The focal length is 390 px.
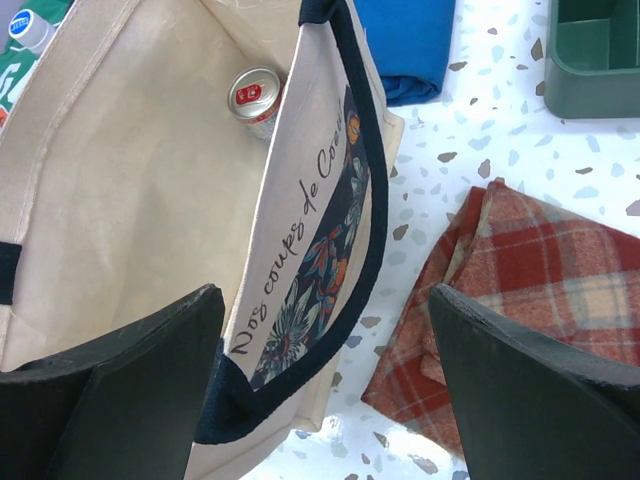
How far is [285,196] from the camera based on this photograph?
18.9 cm

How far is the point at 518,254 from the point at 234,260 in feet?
0.939

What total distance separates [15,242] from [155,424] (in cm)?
22.1

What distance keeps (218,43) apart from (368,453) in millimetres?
395

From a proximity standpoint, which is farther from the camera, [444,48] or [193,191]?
[444,48]

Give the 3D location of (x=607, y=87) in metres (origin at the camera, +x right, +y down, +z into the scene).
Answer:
(0.229, -0.130, 0.318)

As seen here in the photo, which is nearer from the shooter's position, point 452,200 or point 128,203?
point 128,203

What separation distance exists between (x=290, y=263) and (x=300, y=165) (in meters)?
0.050

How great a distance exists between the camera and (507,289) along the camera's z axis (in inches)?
12.87

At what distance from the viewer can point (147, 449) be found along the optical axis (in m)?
0.087

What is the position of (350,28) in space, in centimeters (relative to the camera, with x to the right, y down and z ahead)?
(1.2, -11.1, 20.0)

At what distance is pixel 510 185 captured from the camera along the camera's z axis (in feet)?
1.256

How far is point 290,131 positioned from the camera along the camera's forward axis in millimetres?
184

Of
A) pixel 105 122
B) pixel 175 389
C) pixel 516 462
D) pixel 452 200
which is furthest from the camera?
pixel 452 200

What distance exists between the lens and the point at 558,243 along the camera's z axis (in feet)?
1.045

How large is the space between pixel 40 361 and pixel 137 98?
279 millimetres

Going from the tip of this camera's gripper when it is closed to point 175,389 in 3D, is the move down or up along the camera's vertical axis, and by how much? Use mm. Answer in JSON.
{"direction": "down", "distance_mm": 20}

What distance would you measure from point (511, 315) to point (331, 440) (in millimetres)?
208

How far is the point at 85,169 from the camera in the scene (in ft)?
0.929

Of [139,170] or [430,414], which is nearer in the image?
[139,170]

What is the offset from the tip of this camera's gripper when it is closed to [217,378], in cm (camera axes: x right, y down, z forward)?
(-4.4, 3.7, 1.2)

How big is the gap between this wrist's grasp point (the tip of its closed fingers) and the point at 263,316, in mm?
52

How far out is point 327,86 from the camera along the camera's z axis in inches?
8.05

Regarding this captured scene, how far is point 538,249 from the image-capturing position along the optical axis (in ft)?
1.054

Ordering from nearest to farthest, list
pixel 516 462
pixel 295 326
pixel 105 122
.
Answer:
pixel 516 462
pixel 295 326
pixel 105 122

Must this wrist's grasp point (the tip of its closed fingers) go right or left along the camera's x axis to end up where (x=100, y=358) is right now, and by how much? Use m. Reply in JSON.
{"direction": "left", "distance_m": 0.044}

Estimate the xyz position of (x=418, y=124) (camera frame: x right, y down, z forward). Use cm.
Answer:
(9.9, -13.3, 42.8)
